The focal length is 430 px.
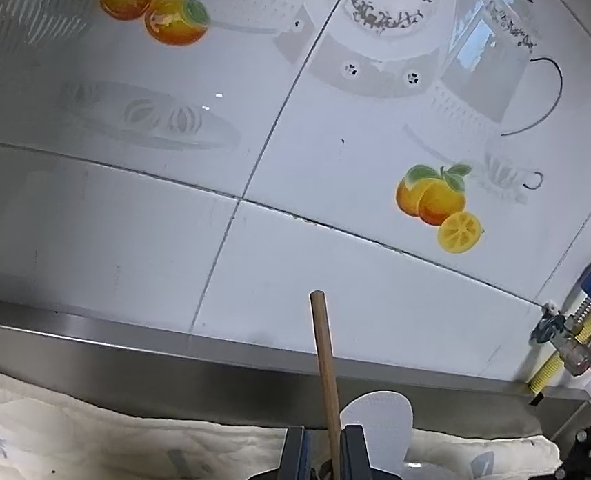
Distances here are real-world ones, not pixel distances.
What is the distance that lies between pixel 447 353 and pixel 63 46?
42.1cm

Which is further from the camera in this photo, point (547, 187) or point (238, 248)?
point (547, 187)

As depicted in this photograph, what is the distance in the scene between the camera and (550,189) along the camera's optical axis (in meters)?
0.337

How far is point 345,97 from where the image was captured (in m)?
0.255

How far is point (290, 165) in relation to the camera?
0.267 metres

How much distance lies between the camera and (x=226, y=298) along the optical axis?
30.1 centimetres

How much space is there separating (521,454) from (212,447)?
1.415ft

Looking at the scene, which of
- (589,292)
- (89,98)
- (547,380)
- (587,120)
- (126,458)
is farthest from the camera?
(547,380)

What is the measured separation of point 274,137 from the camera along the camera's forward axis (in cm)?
25.6

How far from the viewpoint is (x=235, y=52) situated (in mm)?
225

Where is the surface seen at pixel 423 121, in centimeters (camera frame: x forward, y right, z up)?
(27.6, 8.5, 8.4)

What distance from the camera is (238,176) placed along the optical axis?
0.262m

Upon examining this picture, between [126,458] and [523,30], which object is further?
[126,458]

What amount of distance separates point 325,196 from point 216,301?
0.350ft

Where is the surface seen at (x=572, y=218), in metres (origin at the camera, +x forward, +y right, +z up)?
(0.363, 0.276, 0.034)

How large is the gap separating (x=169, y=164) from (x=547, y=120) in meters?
0.291

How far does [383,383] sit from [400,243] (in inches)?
5.13

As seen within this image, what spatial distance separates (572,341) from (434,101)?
0.318m

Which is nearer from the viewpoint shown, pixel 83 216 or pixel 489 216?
pixel 83 216

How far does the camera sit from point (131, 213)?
0.252 m

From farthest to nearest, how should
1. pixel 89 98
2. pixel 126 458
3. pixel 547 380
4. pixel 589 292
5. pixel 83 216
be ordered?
pixel 547 380, pixel 589 292, pixel 126 458, pixel 83 216, pixel 89 98

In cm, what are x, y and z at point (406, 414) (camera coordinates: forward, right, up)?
(27.6, 7.9, -12.2)

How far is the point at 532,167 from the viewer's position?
0.319 meters
